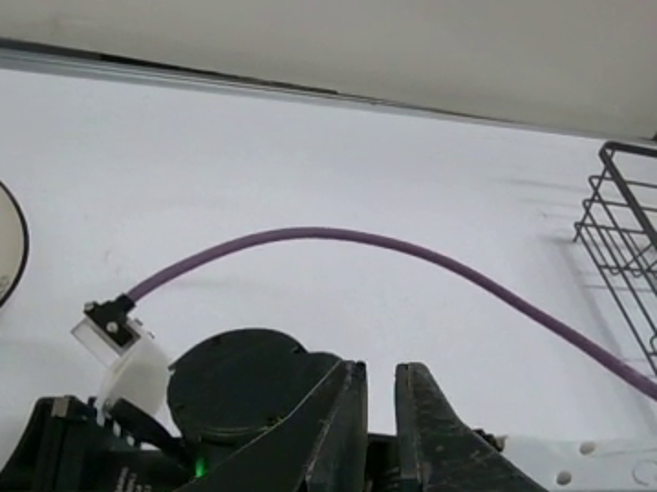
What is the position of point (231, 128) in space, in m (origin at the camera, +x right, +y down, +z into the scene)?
(-0.088, -0.108, 0.690)

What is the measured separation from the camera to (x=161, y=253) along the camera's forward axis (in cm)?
55.5

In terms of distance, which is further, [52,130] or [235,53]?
[235,53]

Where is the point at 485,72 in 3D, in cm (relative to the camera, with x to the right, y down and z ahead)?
(18.8, -20.6, 85.2)

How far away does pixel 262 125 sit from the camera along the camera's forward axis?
710 mm

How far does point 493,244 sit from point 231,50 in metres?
0.33

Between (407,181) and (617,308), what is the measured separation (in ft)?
0.80

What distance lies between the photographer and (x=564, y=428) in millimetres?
550

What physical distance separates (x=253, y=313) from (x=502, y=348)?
8.39 inches

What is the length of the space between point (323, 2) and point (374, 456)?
52.7cm

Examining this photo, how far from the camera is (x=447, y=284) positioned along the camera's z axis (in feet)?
2.07

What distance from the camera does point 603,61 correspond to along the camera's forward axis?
0.89m

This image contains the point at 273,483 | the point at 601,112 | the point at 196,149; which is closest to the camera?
the point at 273,483

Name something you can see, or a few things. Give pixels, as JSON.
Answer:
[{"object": "purple cable", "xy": [365, 240]}]

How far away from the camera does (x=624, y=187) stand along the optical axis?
0.65m

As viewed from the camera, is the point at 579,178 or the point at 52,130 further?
the point at 579,178

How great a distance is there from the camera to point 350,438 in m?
0.12

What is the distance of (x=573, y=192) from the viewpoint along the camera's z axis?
0.81m
